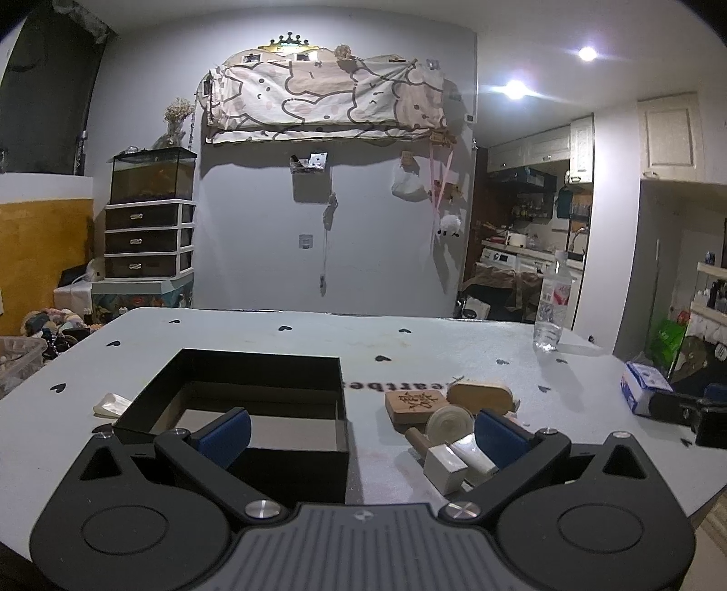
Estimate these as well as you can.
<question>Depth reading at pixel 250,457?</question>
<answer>Close to 223 mm.</answer>
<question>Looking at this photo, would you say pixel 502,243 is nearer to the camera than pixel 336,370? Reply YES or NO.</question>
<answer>NO.</answer>
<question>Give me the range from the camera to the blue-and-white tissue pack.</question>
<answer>The blue-and-white tissue pack sits about 399 mm away.</answer>
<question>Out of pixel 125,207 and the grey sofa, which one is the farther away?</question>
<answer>The camera can't see the grey sofa from here.</answer>
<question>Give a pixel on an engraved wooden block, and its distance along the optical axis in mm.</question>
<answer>415,403, 400 mm</answer>
